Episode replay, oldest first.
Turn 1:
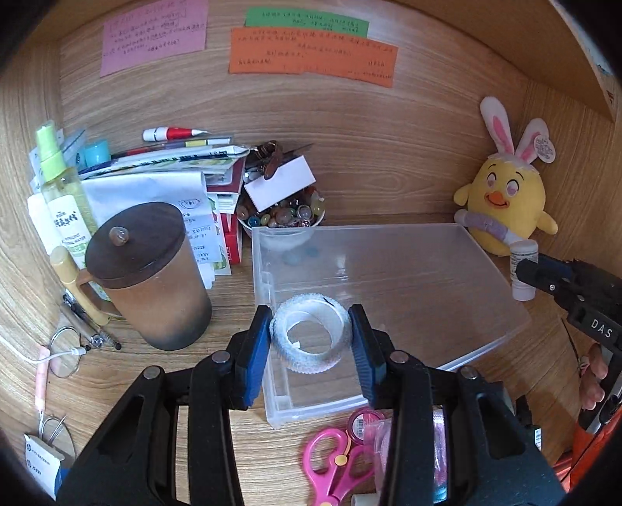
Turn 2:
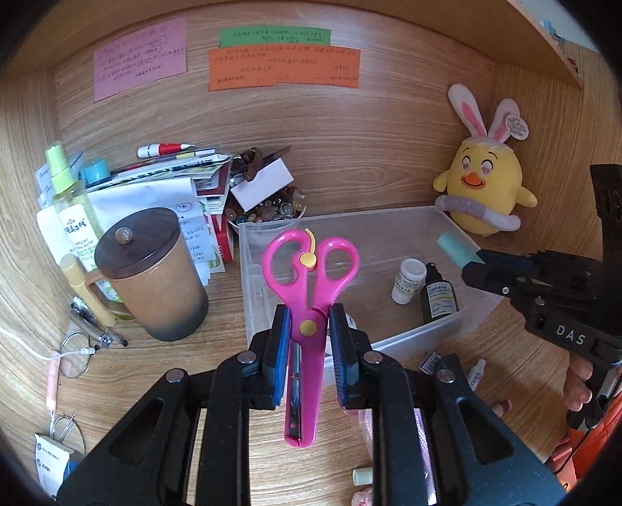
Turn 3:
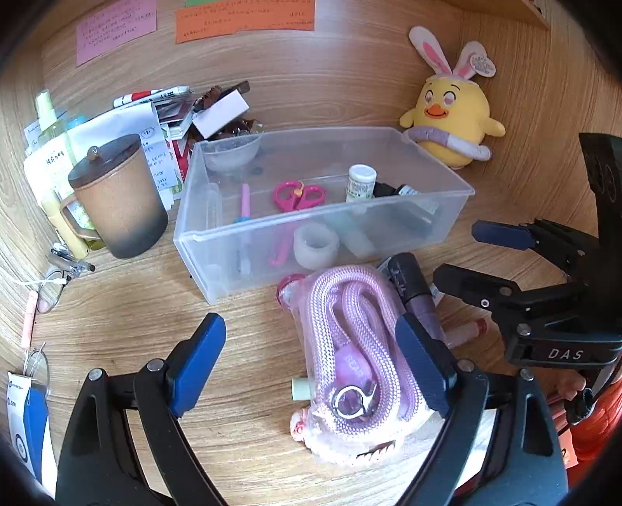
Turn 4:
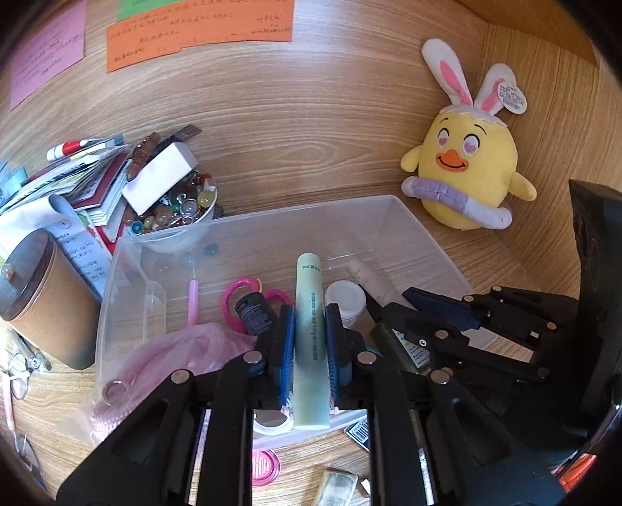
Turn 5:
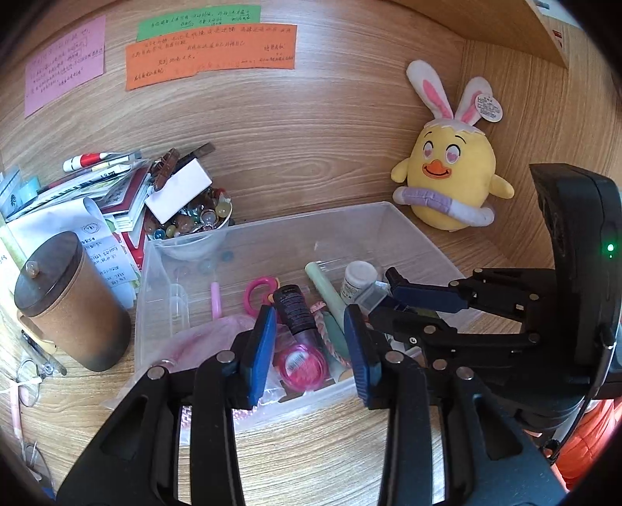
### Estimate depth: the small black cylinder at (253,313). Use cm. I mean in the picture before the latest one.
Approximately 16.5 centimetres.

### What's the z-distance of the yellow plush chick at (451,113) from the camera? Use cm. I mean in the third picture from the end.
The depth is 28.7 centimetres.

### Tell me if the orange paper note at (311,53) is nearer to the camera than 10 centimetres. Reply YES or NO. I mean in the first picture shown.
NO

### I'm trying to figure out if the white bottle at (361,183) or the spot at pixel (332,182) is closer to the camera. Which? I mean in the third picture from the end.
Pretty sure it's the white bottle at (361,183).

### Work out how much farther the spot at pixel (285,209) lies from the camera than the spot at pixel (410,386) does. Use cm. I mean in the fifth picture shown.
It's 30.6 centimetres deeper.

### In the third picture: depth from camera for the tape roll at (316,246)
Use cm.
It's about 17.8 centimetres away.

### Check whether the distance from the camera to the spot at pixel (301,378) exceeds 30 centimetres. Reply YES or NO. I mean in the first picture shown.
NO

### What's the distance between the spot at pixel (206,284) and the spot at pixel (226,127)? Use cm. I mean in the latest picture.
They're about 18.9 centimetres apart.

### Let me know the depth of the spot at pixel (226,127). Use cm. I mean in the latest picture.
I'd say 25.4 centimetres.

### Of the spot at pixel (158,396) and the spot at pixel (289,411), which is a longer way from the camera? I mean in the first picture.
The farther one is the spot at pixel (289,411).

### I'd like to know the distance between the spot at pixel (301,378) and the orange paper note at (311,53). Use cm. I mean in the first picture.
Approximately 34.5 centimetres.

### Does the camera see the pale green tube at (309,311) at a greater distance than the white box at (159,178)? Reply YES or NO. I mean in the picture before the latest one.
NO

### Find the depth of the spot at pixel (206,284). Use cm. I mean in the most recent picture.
Close to 24.0 centimetres.

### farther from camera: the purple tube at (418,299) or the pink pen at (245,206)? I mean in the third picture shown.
The pink pen is more distant.

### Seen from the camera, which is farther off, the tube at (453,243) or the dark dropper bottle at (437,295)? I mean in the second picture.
The dark dropper bottle.

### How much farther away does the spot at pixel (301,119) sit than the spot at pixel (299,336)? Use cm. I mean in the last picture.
It's 10.5 centimetres deeper.

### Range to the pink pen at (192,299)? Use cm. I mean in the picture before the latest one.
19.5 centimetres, roughly.

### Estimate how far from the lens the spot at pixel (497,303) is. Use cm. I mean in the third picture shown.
Estimated at 9.1 centimetres.

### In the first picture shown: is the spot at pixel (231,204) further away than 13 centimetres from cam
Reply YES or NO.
YES

